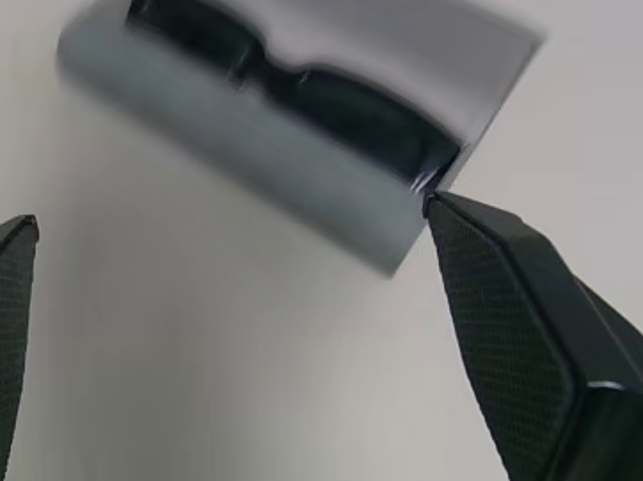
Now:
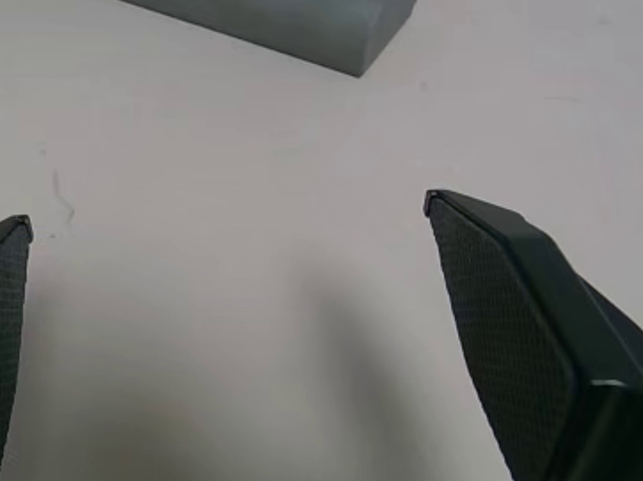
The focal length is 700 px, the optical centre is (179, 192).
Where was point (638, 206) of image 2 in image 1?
hidden
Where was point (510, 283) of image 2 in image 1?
on the gripper
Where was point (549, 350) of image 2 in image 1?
on the gripper
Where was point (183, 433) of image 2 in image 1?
out of view
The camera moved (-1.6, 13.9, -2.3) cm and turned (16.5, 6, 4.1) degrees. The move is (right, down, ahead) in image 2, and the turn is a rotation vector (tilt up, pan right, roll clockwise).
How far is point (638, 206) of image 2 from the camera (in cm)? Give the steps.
Same point in image 1: hidden, so can't triangulate
Estimated depth ≈ 22.4 cm
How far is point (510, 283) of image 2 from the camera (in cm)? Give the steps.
Same point in image 1: it moves with the camera, so can't triangulate
Estimated depth ≈ 9.6 cm
